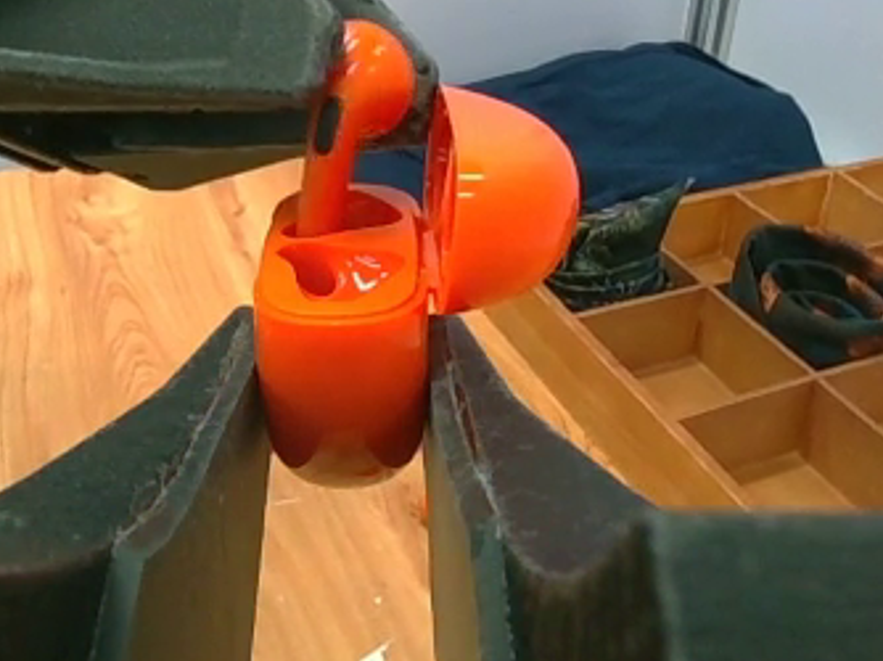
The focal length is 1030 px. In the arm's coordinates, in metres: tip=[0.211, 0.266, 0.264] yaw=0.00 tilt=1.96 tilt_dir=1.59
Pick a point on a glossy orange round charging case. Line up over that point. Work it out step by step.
Glossy orange round charging case: at (352, 286)
Where the gripper would land: (349, 337)
Gap right in the image ≈ 0.001 m
Gap up in the image ≈ -0.023 m, ignoring height (the point only appears above the landing spot because of the viewpoint)
Image right, in the arm's axes = (cos(yaw), sin(yaw)) = (cos(0.00), sin(0.00)) = (1.000, 0.000)
Image up, in the arm's axes = (-sin(yaw), cos(yaw)) = (0.000, 1.000)
Move = gap right × image right + gap up × image up = 0.001 × (1.000, 0.000) + (-0.023) × (0.000, 1.000) = (0.001, -0.023) m
Target = tip + move = (0.211, 0.266) + (0.001, -0.023) = (0.212, 0.243) m
Length of the move = √(0.001² + (-0.023)²) = 0.023 m
Lined up to begin with (within 0.02 m)? 0.023 ≥ 0.02, so no
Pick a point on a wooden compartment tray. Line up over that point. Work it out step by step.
Wooden compartment tray: at (704, 413)
Where the gripper would land: (349, 337)
Gap right in the image ≈ 0.158 m
Gap up in the image ≈ 0.243 m, ignoring height (the point only appears below the landing spot because of the viewpoint)
Image right, in the arm's axes = (cos(yaw), sin(yaw)) = (cos(0.00), sin(0.00)) = (1.000, 0.000)
Image up, in the arm's axes = (-sin(yaw), cos(yaw)) = (0.000, 1.000)
Move = gap right × image right + gap up × image up = 0.158 × (1.000, 0.000) + 0.243 × (0.000, 1.000) = (0.158, 0.243) m
Target = tip + move = (0.211, 0.266) + (0.158, 0.243) = (0.369, 0.509) m
Length of the move = √(0.158² + 0.243²) = 0.290 m
Lined up to begin with (within 0.02 m)? 0.290 ≥ 0.02, so no
